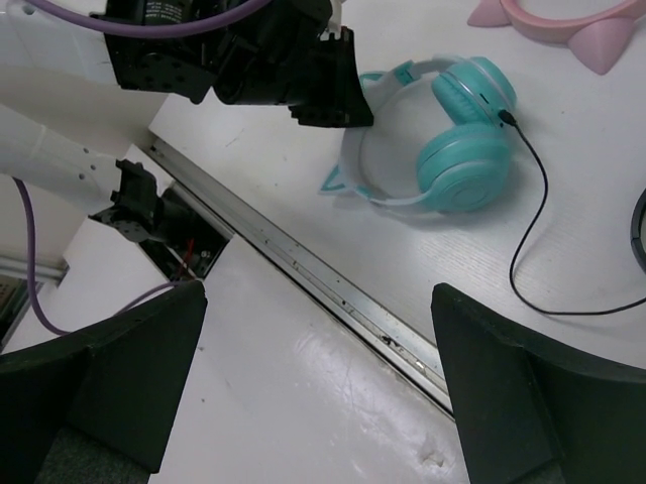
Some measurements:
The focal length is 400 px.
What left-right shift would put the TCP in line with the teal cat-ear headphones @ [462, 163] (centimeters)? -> 11.8 cm to the right
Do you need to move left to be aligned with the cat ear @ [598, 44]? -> no
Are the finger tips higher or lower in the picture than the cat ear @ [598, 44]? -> lower
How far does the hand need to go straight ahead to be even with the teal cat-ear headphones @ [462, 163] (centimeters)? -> 19.0 cm
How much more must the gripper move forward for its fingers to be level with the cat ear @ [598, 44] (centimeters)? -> 29.5 cm
